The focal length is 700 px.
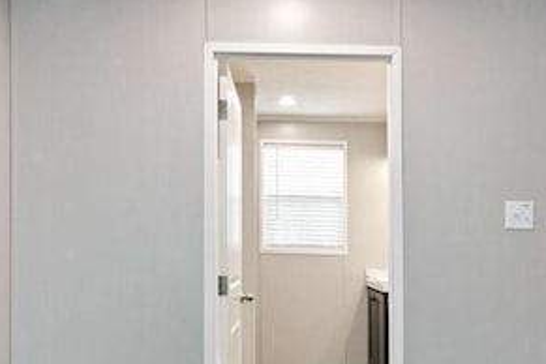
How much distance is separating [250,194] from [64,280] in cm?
266

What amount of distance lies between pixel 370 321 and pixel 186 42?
3.95 m

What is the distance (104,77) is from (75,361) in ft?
4.20

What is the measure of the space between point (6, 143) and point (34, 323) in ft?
2.66

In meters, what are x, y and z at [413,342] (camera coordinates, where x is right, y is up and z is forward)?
(0.64, -0.73, 3.09)

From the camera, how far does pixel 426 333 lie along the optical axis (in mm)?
3095

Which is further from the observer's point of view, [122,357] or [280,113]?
[280,113]

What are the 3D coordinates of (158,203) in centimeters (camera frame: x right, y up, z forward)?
(-51, -10, 318)

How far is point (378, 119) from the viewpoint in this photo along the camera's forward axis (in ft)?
22.4

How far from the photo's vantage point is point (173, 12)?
129 inches

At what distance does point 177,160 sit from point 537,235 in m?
1.67

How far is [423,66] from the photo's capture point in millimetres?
3216

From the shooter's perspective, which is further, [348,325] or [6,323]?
[348,325]

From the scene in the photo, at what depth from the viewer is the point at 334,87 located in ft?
18.4

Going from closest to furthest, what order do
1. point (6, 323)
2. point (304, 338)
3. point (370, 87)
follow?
point (6, 323), point (370, 87), point (304, 338)

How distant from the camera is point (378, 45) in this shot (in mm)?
3236

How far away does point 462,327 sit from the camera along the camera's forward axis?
3092mm

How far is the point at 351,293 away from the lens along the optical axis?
22.0 feet

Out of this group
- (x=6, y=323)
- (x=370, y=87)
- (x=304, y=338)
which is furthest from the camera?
(x=304, y=338)

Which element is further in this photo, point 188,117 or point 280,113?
point 280,113

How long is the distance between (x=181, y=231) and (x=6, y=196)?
30.7 inches

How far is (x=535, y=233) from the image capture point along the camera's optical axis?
10.2ft

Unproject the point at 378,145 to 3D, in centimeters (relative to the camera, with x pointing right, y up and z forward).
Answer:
(104, 35, 688)
